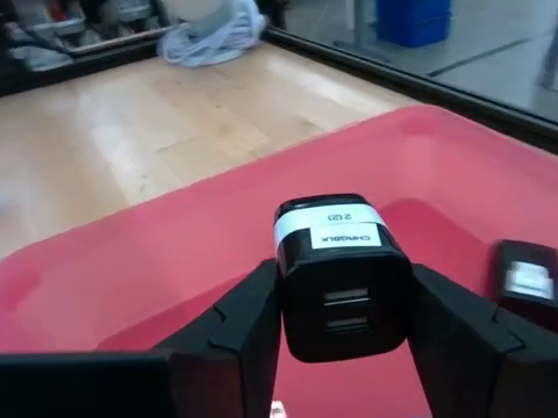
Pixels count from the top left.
[request] how far the spot at (x=37, y=319) from the black charger block at (x=340, y=276)
A rough figure will do. Reply in plain English.
[reply] The straight-line distance between the spot at (x=37, y=319) and the black charger block at (x=340, y=276) is 157 millimetres.
[request] how far the spot at (x=5, y=278) from the spot at (x=369, y=124)
A rough figure will do. Reply in plain English.
[reply] The straight-line distance between the spot at (x=5, y=278) and the spot at (x=369, y=124) is 199 millimetres.
[request] how far the spot at (x=190, y=152) from the spot at (x=217, y=92)
A rough figure will do. Reply in plain English.
[reply] The straight-line distance between the spot at (x=190, y=152) and the spot at (x=217, y=92) is 141 millimetres.
[request] how far the spot at (x=90, y=80) from the spot at (x=87, y=293)
A rough figure will do. Reply in plain English.
[reply] The straight-line distance between the spot at (x=90, y=80) and the spot at (x=87, y=293) is 464 millimetres.
[request] The black charger block at (x=340, y=276) nearer to the lens than the spot at (x=190, y=152)?
[reply] Yes
[request] Give the depth of the spot at (x=217, y=92) relative to the camera. A rough figure will do. Reply in plain English.
[reply] The distance between the lens and the spot at (x=217, y=92) is 467 millimetres.
[request] Along the viewing direction, how far away is the spot at (x=369, y=124)? A rough figure will do. Reply in plain English.
[reply] Measured from the camera, the spot at (x=369, y=124) is 227 millimetres away.
